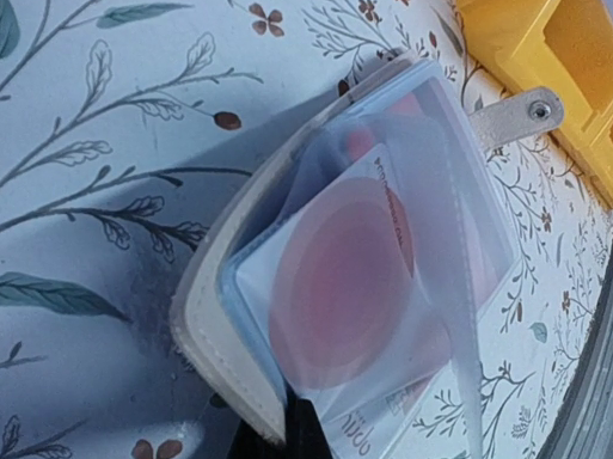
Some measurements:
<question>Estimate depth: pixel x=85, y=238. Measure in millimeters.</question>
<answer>81 mm</answer>
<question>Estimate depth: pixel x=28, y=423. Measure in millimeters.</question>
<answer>66 mm</answer>
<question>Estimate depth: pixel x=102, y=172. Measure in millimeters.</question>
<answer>85 mm</answer>
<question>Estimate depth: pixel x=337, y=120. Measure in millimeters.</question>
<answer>125 mm</answer>
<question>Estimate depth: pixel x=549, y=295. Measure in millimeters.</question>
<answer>225 mm</answer>
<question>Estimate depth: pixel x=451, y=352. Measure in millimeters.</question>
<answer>145 mm</answer>
